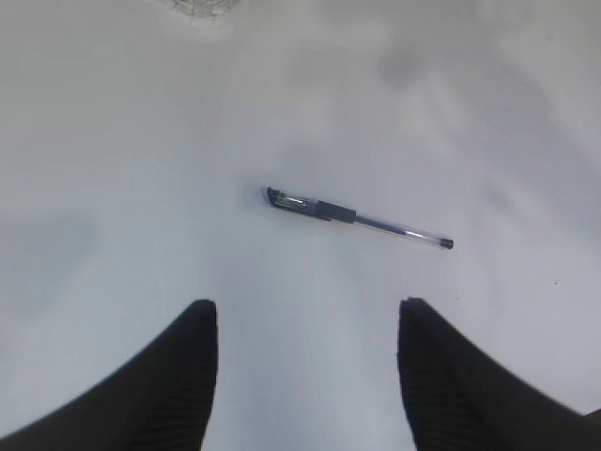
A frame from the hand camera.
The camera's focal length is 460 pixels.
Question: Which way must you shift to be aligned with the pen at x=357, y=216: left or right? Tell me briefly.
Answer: Right, judging by the image.

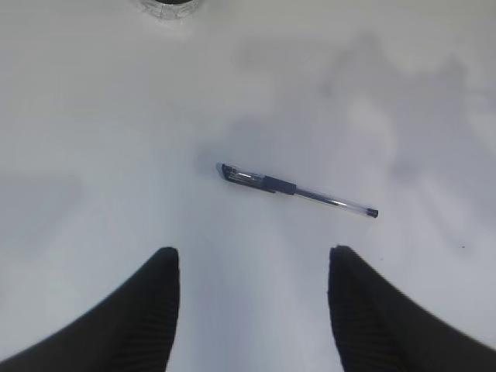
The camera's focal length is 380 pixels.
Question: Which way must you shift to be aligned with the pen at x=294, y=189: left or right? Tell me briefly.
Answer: Right, judging by the image.

